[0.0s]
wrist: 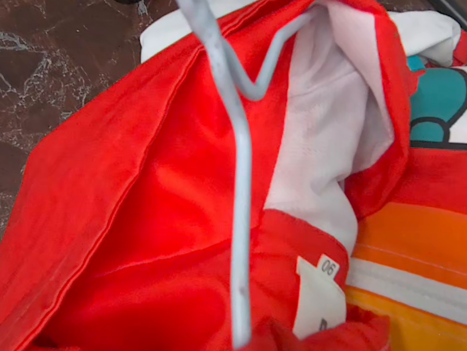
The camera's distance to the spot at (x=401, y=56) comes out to 172 millimetres.
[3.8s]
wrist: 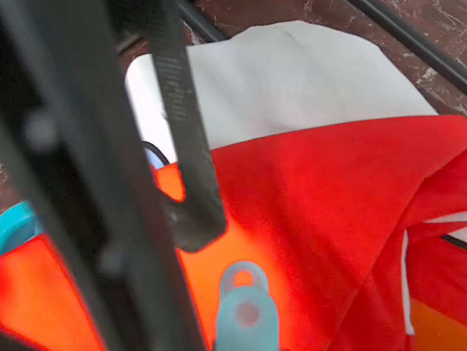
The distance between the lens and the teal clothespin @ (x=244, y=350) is 74 millimetres.
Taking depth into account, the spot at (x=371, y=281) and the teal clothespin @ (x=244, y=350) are 98 millimetres apart.
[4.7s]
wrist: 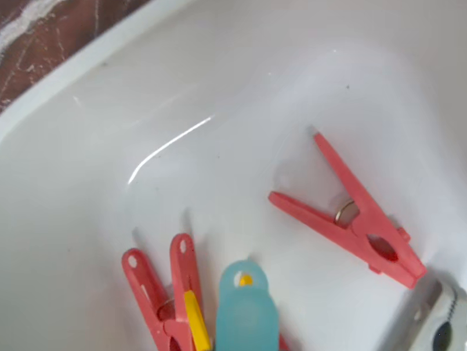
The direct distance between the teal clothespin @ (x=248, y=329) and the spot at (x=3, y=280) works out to 87 millimetres.
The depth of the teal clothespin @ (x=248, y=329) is 82 millimetres.
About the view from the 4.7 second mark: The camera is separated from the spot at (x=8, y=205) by 124 millimetres.
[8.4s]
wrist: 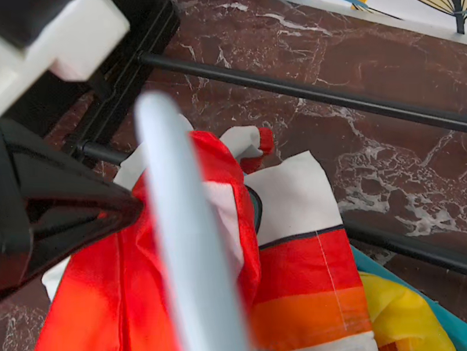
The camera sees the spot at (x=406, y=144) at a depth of 479 millimetres.
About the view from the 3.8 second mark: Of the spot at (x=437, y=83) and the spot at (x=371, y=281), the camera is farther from the spot at (x=437, y=83).
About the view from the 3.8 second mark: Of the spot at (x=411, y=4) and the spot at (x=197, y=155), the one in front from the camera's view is the spot at (x=197, y=155).
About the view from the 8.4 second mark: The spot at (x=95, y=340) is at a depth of 200 millimetres.
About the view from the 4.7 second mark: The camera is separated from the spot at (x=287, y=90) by 141 millimetres.
